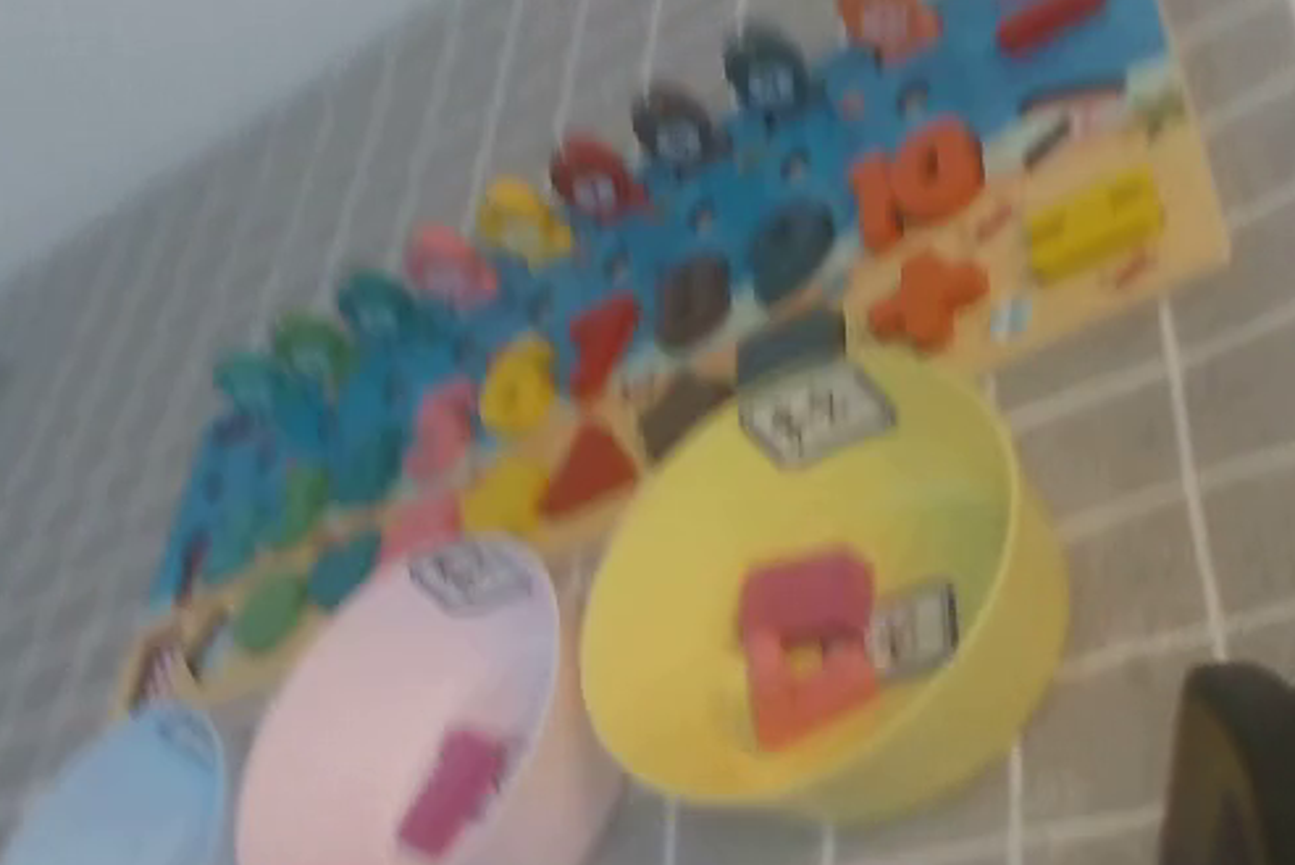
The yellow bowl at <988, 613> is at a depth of 12.2in.
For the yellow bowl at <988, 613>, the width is 4.6in.
